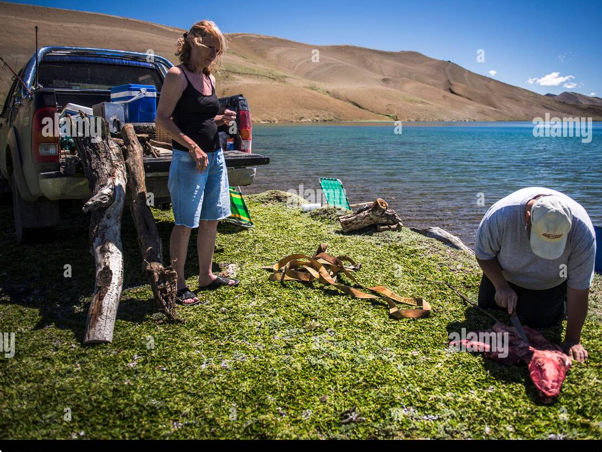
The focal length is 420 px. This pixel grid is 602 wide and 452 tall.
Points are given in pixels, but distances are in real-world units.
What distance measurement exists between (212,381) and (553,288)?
2794 millimetres

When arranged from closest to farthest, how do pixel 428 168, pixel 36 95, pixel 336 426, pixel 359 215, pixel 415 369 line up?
1. pixel 336 426
2. pixel 415 369
3. pixel 36 95
4. pixel 359 215
5. pixel 428 168

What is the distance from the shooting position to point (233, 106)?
5788 millimetres

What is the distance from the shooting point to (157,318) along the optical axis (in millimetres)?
3667

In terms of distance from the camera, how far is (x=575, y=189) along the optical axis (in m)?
13.4

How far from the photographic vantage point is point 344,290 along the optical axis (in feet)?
14.1

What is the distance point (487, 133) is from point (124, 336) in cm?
7912

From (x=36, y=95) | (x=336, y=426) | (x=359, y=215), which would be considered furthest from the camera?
(x=359, y=215)

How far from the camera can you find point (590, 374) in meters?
2.89

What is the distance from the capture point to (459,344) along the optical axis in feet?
10.8

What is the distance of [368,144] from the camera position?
33595 millimetres

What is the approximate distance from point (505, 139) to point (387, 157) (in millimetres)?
35976

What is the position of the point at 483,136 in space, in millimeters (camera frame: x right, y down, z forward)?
(26064, -12742, 59568)

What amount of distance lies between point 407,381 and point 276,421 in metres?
0.94

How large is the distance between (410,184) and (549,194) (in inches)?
421

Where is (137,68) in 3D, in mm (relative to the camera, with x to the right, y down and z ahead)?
(-2523, -2432, 6662)

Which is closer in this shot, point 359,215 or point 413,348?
point 413,348

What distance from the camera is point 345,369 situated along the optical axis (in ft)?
9.79

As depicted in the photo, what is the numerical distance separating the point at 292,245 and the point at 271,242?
330 mm

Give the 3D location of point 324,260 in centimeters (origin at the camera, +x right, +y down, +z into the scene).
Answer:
(28, 40, 491)

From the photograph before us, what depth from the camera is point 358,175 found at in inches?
626

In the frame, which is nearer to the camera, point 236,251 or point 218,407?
point 218,407

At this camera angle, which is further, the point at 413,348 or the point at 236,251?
the point at 236,251
